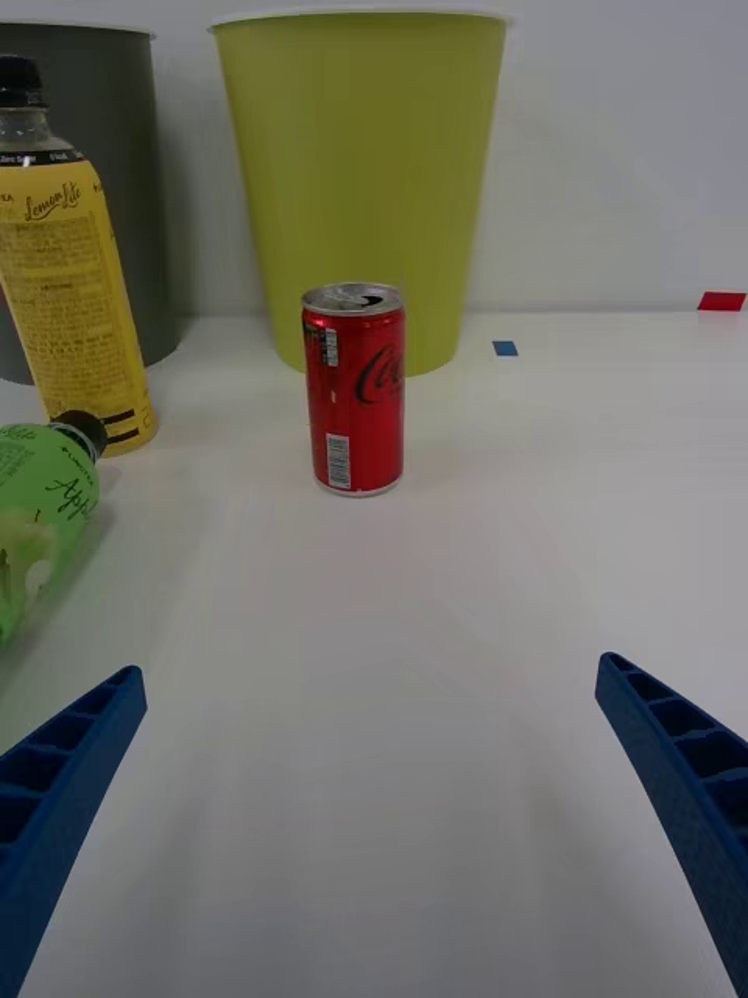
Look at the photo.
Name the side of the can near (351,348) where the yellow bottle near (61,275) is, right or left.
Answer: left
Is the gray bin near (102,95) closer to the left or right edge of the photo?
Answer: left
